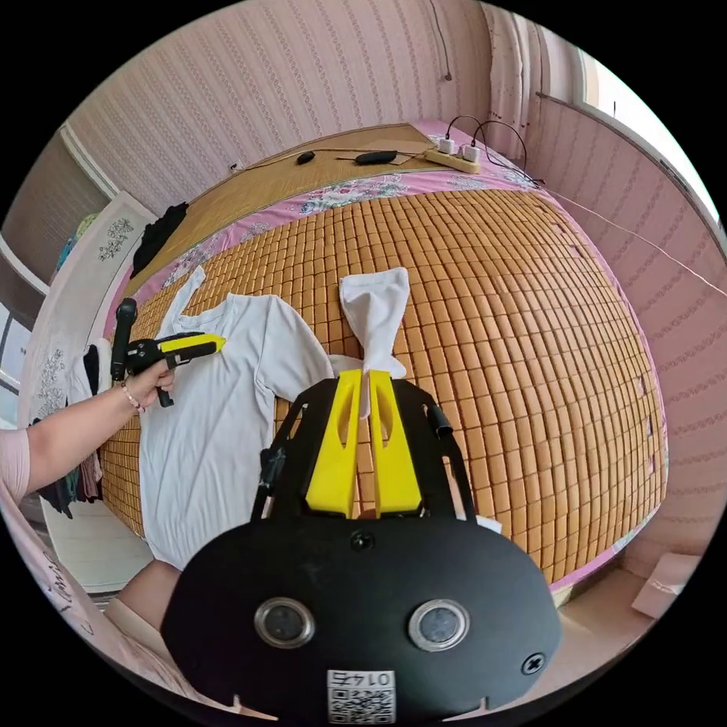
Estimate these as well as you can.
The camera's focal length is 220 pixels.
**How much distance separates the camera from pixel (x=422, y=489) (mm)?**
~59 millimetres.

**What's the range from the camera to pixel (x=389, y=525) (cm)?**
~4.6 centimetres.

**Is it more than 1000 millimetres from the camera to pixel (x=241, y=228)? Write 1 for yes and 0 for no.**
0

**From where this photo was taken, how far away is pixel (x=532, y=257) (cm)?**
~32.3 centimetres.

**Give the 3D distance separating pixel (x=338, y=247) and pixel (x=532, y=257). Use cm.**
~40.4 centimetres.

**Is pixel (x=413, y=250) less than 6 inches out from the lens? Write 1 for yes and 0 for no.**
0

